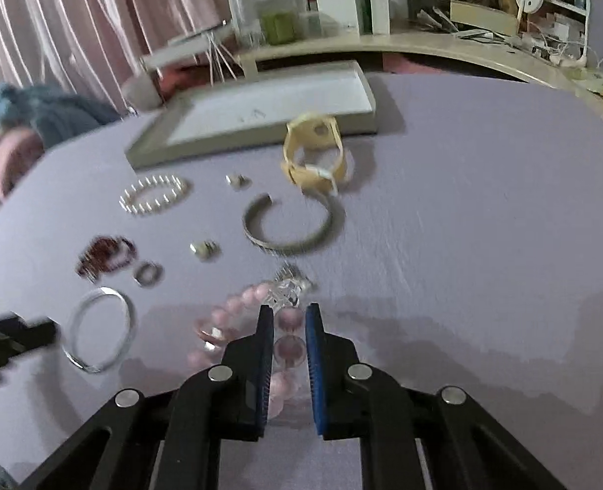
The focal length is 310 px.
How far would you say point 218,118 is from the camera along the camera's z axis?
1.271 feet

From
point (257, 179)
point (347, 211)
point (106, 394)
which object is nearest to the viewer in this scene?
point (106, 394)

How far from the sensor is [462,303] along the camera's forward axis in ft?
0.536

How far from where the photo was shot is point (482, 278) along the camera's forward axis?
171 millimetres

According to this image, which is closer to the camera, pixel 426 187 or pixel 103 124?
pixel 426 187

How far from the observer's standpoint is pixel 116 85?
0.972 m

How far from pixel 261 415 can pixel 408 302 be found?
130 mm

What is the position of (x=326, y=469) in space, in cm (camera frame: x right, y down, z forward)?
(1.3, 10.9, 11.9)

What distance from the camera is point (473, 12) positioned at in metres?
0.596

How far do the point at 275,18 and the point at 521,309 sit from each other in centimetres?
79.8

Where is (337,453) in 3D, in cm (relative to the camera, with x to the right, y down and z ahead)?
(1.9, 10.2, 12.4)

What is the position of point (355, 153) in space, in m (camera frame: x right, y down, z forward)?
(0.051, -0.087, 0.277)

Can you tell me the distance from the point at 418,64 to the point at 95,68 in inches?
47.89

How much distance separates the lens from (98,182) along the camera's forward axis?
348mm

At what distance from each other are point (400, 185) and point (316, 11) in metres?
0.711

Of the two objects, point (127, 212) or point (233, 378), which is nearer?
point (233, 378)

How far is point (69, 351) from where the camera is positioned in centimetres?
18.1

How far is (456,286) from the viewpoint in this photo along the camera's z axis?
172 millimetres

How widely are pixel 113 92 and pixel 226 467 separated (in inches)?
54.52

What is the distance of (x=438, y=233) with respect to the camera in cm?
20.0

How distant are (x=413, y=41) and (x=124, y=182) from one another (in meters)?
0.718

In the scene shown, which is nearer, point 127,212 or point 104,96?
point 127,212

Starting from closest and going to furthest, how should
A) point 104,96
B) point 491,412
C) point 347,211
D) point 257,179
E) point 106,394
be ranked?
point 491,412
point 106,394
point 347,211
point 257,179
point 104,96
